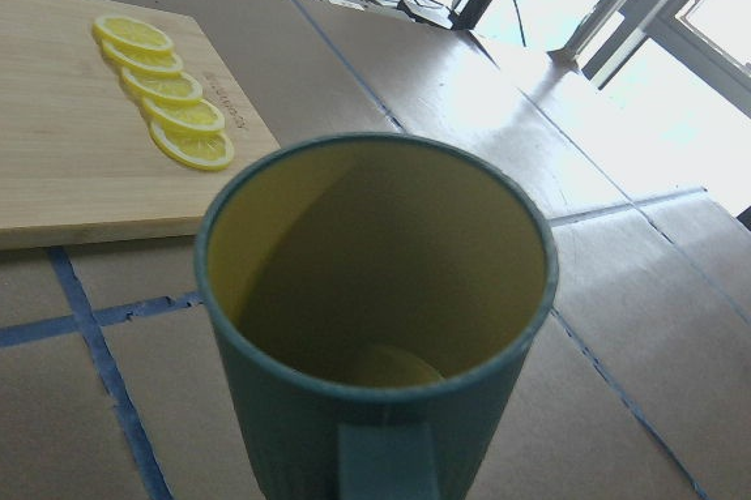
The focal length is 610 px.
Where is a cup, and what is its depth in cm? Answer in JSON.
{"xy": [375, 406], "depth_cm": 10.7}
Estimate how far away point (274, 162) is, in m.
0.15
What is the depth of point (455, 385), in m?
0.11
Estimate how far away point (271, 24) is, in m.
0.67
